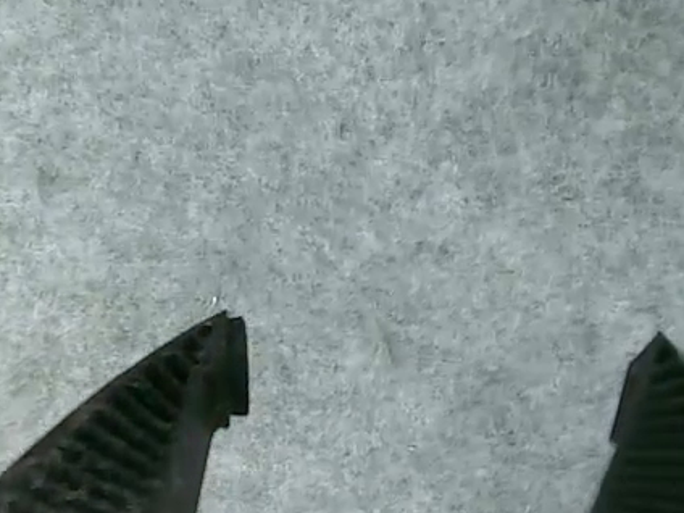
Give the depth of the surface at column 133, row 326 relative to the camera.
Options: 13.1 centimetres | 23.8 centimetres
23.8 centimetres
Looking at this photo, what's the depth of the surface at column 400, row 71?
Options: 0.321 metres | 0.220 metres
0.220 metres
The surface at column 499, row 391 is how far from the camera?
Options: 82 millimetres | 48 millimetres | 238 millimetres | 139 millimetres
238 millimetres
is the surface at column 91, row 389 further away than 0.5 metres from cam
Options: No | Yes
No
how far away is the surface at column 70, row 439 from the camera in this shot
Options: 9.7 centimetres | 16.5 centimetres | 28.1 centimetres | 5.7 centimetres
9.7 centimetres
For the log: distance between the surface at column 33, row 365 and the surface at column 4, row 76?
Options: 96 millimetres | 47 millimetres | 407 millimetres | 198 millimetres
96 millimetres
